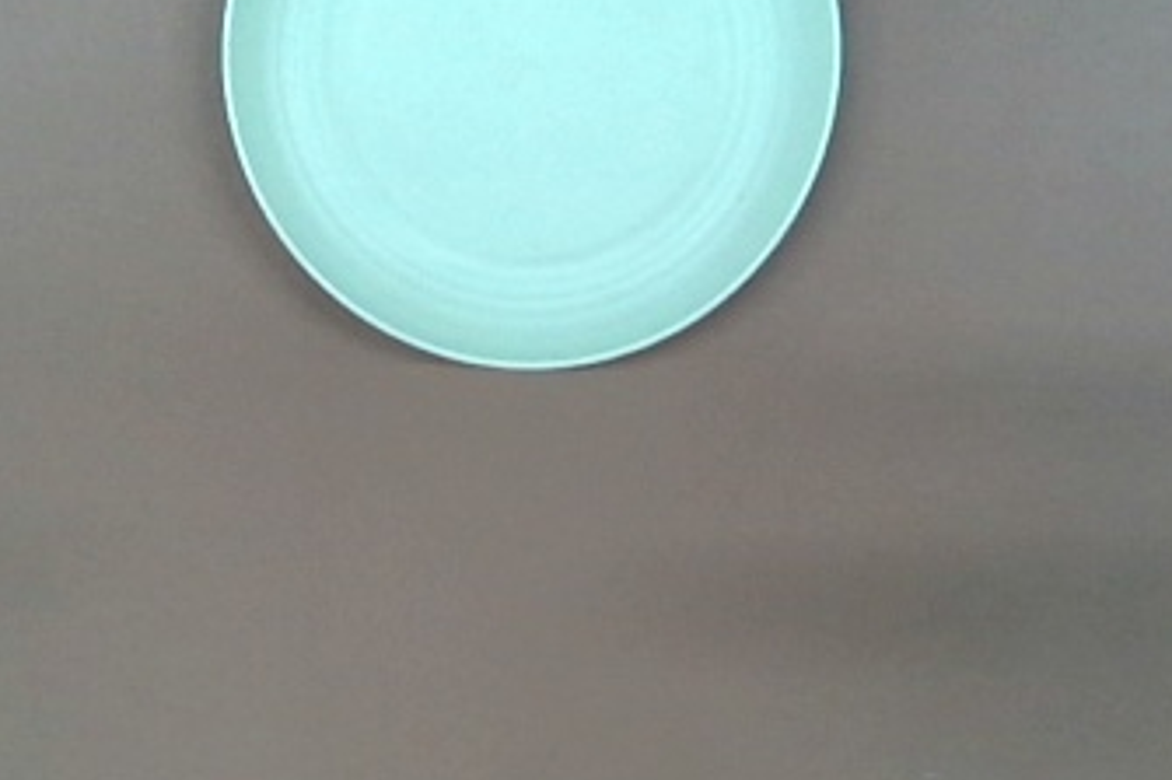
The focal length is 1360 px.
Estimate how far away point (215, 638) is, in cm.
57.6
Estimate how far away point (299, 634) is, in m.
0.575
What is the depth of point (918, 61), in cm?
51.3
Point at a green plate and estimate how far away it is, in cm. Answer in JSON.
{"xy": [533, 54], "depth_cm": 51.1}
